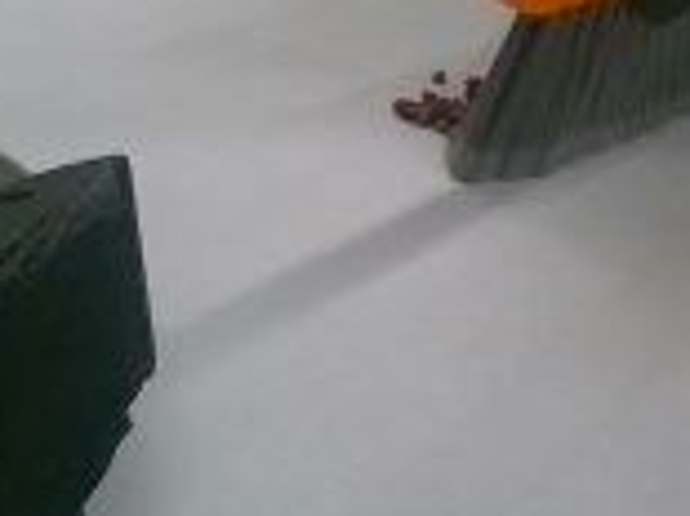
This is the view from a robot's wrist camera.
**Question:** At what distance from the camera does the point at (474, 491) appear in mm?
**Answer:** 222 mm

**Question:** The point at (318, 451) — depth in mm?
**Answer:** 227 mm

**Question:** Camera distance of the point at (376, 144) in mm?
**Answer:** 324 mm

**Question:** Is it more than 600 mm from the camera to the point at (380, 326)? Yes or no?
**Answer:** No

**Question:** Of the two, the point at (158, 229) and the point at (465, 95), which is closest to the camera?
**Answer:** The point at (158, 229)

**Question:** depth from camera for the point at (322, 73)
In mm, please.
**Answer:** 356 mm

